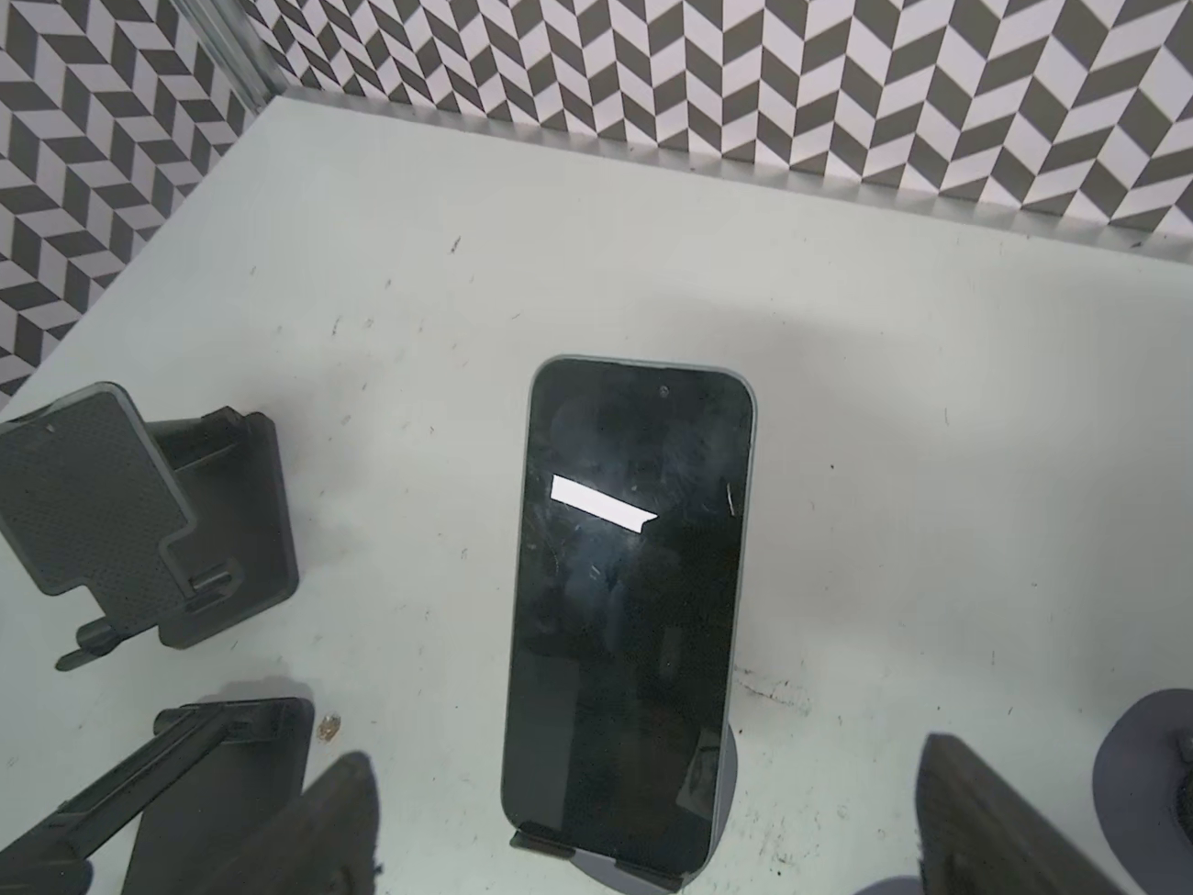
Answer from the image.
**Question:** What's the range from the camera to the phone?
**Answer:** around 18.9 centimetres

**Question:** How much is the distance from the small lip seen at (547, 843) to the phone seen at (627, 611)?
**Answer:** around 7.6 centimetres

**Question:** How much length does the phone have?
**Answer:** around 14.4 centimetres

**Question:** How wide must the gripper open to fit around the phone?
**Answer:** around 6.9 centimetres

